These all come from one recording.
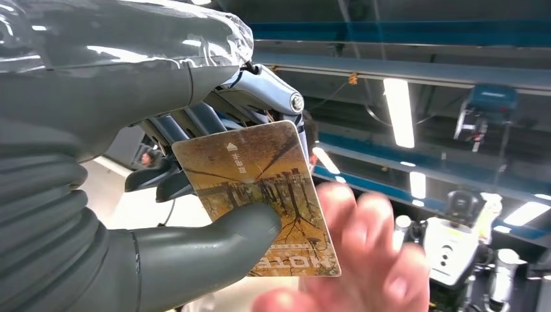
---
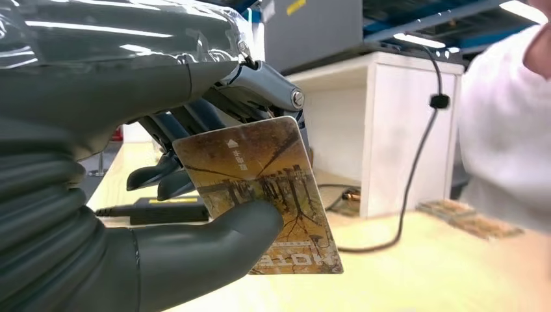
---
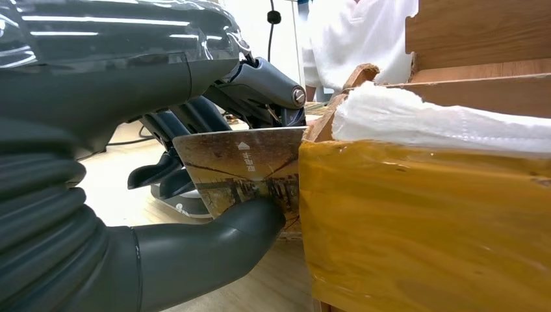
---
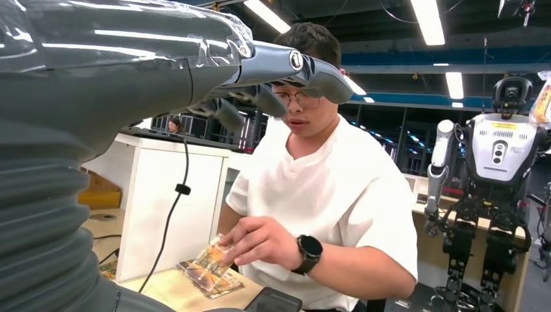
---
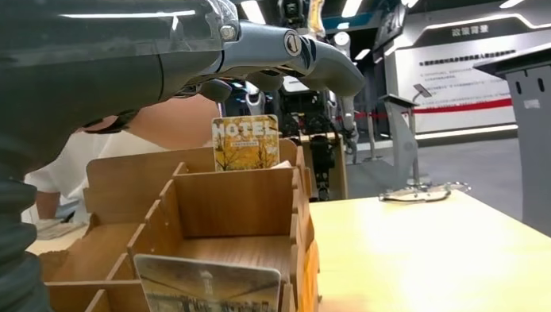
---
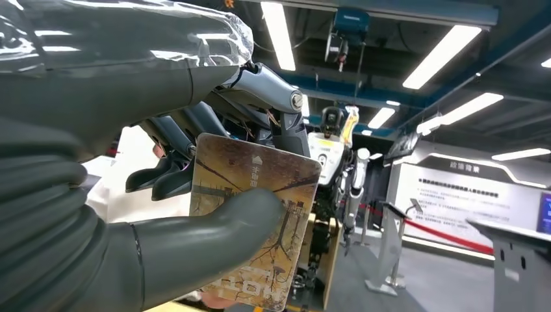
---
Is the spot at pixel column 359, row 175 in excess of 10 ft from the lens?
no
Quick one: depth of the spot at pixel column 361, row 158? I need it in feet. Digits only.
6.7
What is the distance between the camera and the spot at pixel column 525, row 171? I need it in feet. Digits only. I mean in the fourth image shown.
4.9
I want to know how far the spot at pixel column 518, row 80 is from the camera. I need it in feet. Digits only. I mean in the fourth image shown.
5.3
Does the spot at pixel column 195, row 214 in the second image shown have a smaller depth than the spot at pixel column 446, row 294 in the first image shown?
yes
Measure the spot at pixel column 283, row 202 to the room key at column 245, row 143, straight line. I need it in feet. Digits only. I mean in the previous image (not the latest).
0.2
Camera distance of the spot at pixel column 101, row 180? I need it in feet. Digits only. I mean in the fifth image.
1.0
